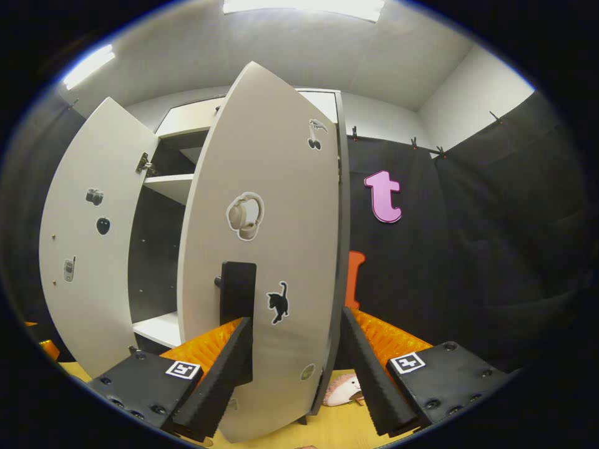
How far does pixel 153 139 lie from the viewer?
41.4 centimetres

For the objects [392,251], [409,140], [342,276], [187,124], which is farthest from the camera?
[409,140]

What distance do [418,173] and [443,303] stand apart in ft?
2.609

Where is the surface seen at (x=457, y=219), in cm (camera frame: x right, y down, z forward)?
(82.4, -3.4, 80.4)

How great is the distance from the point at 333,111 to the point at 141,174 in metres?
0.540

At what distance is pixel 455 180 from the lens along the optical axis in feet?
2.796

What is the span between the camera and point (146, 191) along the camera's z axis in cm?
44.6

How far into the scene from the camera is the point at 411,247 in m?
0.828

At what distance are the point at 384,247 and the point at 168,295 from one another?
912 millimetres

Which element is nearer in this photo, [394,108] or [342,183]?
[342,183]

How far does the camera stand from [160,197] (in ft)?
1.691

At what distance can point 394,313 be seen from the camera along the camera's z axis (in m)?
0.763

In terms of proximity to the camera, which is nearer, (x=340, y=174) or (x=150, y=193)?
(x=340, y=174)

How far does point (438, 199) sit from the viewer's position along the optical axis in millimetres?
882

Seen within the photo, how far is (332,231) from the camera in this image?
13.05 inches

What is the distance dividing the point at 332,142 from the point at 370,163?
2.115ft

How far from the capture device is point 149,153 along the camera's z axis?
1.353ft

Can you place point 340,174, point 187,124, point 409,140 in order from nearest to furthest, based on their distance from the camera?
point 340,174 < point 187,124 < point 409,140

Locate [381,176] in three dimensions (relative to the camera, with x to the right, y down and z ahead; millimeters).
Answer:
(409, -269, 908)

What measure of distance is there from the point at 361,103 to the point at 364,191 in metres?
1.401

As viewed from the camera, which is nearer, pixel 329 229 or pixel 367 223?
pixel 329 229

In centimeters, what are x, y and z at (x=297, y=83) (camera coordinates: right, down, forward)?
(0.9, -163.8, 156.7)

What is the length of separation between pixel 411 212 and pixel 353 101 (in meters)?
1.482
